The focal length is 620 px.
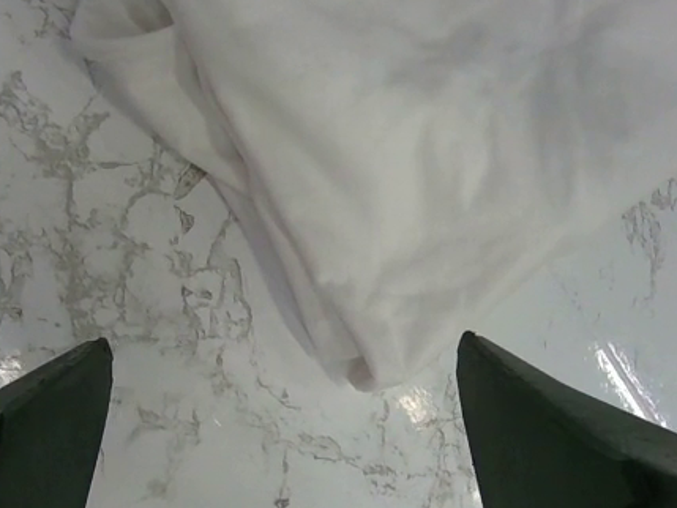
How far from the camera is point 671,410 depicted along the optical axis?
0.354m

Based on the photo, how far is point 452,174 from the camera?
262 mm

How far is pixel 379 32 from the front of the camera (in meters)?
0.251

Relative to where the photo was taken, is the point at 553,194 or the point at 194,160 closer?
the point at 194,160

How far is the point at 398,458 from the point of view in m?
0.287

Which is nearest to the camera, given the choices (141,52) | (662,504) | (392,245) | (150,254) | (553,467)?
(662,504)

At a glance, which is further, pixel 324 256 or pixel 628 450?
pixel 324 256

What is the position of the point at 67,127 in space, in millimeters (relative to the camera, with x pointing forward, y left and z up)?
(230, 104, 49)

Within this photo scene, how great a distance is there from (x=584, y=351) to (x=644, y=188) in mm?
87

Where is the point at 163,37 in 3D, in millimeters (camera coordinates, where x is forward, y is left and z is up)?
(218, 62, 77)

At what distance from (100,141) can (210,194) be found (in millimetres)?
48

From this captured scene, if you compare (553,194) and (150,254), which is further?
(553,194)

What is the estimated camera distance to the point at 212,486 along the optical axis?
253 mm

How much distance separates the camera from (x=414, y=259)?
0.267 meters

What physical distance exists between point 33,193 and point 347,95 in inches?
4.92

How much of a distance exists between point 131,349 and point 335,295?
8.4cm

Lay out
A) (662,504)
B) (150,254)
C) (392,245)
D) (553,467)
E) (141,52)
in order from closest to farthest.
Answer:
(662,504) < (553,467) < (141,52) < (150,254) < (392,245)

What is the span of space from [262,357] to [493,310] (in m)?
0.104

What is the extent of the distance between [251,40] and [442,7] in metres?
0.097

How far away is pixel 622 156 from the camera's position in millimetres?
294

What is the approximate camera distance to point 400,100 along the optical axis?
25.1cm

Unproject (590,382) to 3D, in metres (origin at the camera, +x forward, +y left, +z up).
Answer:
(0.331, -0.131, -0.067)

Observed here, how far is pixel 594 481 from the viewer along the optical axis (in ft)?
0.278
